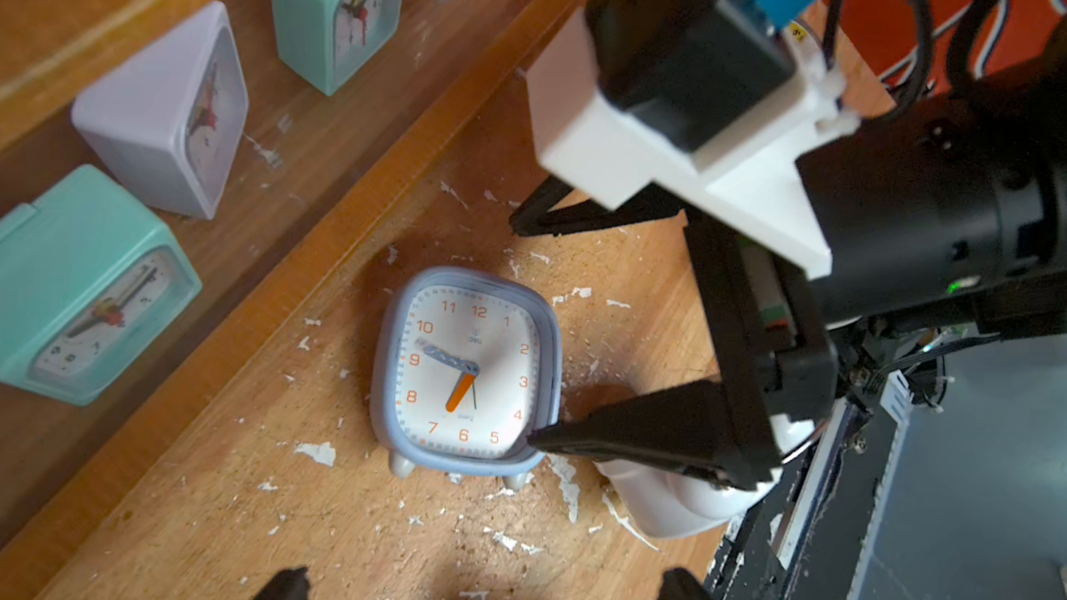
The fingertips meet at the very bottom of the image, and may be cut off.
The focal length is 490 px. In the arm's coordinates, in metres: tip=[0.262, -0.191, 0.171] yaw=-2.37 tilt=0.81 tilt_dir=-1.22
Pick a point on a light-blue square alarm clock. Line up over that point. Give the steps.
Light-blue square alarm clock: pixel (63, 289)
Going straight down, the gripper lands at: (349, 508)
Error right in the image ≈ -0.098 m
Error up in the image ≈ 0.067 m
Image right, in the arm's axes = (cos(yaw), sin(yaw)) = (cos(-2.37), sin(-2.37)) = (-0.717, -0.697)
Image up, in the arm's axes = (-sin(yaw), cos(yaw)) = (0.697, -0.717)
Move = error right · image right + error up · image up = -0.098 · (-0.717, -0.697) + 0.067 · (0.697, -0.717) = (0.117, 0.020) m
Target = tip + move = (0.262, -0.191) + (0.117, 0.020) = (0.379, -0.171) m
Distance to move = √(0.117² + 0.020²) = 0.119 m
Lined up already (within 0.02 m)? 0.119 ≥ 0.02, so no
